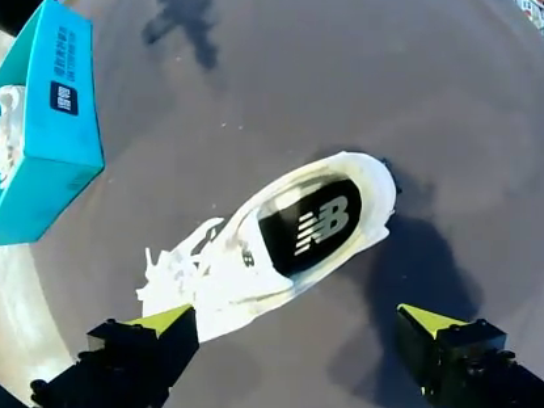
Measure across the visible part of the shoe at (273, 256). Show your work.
True span ≈ 7.2 cm
Opposite edges: (245, 203), (294, 296)
Span in the image = √((294 − 245)² + (296 − 203)²) = 105 px
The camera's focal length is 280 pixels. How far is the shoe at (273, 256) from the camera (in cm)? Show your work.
Depth = focal length × true span ÷ span in the image = 280 × 7.2 ÷ 105 = 19.2 cm
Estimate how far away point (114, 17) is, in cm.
34.5
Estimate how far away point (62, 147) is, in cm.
25.2
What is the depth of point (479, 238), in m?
0.242
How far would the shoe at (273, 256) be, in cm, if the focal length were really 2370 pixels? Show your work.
Depth = focal length × true span ÷ span in the image = 2370 × 7.2 ÷ 105 = 162.5 cm
